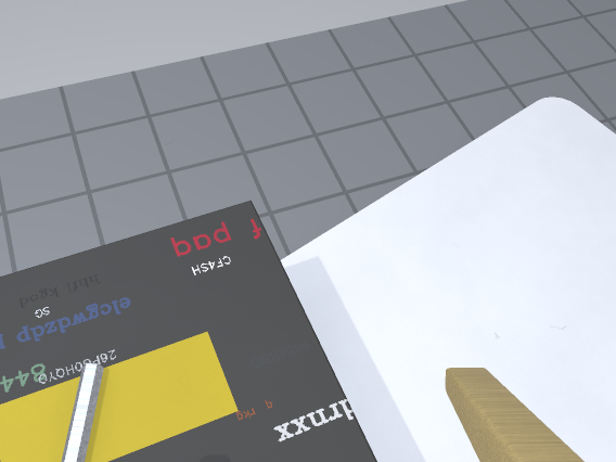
<question>How far must you still advance to be level with the hex key (centimetres)? Tell me briefly.</question>
<answer>Something like 6.5 centimetres.</answer>
<question>After a 20 centimetres push forward along its pointing axis, is the end effector still shy of the box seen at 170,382? Answer yes or no.</question>
<answer>No</answer>
<question>pointing at the hex key: required horizontal and vertical move
Report lengths in centimetres. Reply in plain English.</question>
<answer>4.6 centimetres left and 4.5 centimetres down to line up with the hex key.</answer>
<question>Is point 389,258 on the gripper's line, within 5 centimetres? Answer yes or no.</question>
<answer>No</answer>
